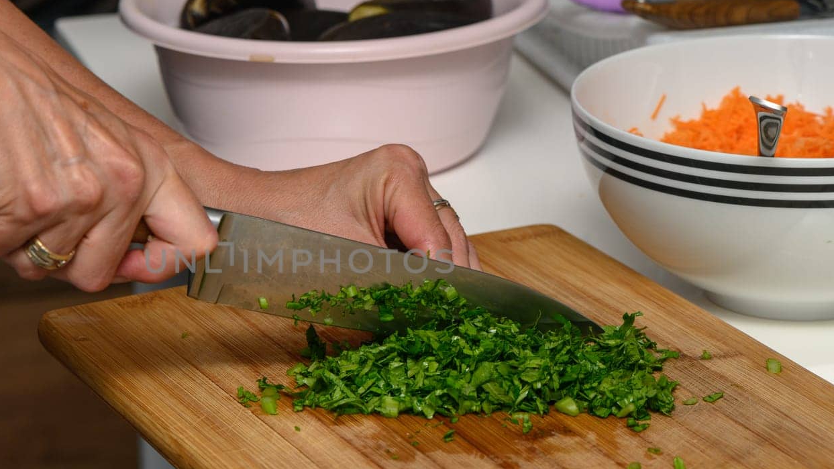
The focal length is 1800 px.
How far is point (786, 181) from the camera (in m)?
0.89
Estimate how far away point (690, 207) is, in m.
0.91
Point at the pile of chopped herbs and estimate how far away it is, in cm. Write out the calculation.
Location: (474, 363)
Opposite edges: (246, 392), (674, 383)
Size in the image = √((674 − 246)² + (392 − 383)²) = 428 px
Real size ≈ 21.0 cm
Depth = focal length × real size / size in the image = 1800 × 21.0 / 428 = 88.3 cm
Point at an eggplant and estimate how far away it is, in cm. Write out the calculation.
Location: (394, 25)
Opposite edges: (320, 35), (470, 20)
Size in the image = √((470 − 320)² + (35 − 20)²) = 151 px
Real size ≈ 9.1 cm
Depth = focal length × real size / size in the image = 1800 × 9.1 / 151 = 108.5 cm
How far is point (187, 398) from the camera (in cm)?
88.5
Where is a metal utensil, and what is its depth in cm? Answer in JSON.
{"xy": [315, 266], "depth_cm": 89.8}
